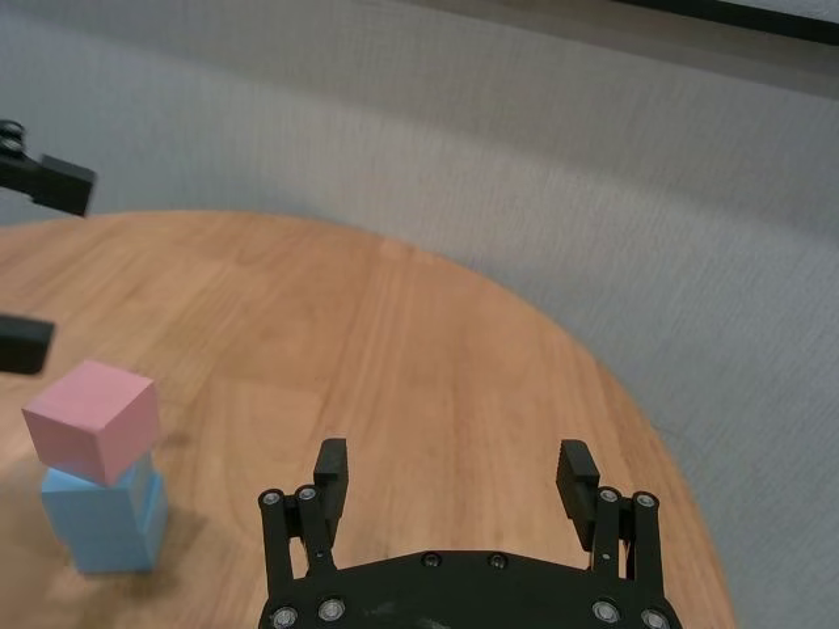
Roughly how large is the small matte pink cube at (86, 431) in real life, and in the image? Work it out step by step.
Real span ≈ 4.1 cm
Edge pixels: (73, 473), (109, 365)
Span in pixels = sqrt((109 - 73)^2 + (473 - 365)^2) = 114 px
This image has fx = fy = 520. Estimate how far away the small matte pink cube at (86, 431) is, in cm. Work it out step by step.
Distance = focal length * real span / span in pixels = 520 * 4.1 / 114 = 18.7 cm
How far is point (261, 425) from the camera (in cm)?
30.5
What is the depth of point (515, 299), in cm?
47.0
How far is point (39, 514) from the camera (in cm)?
24.0
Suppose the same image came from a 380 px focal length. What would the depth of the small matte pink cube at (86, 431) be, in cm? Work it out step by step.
Distance = focal length * real span / span in pixels = 380 * 4.1 / 114 = 13.7 cm
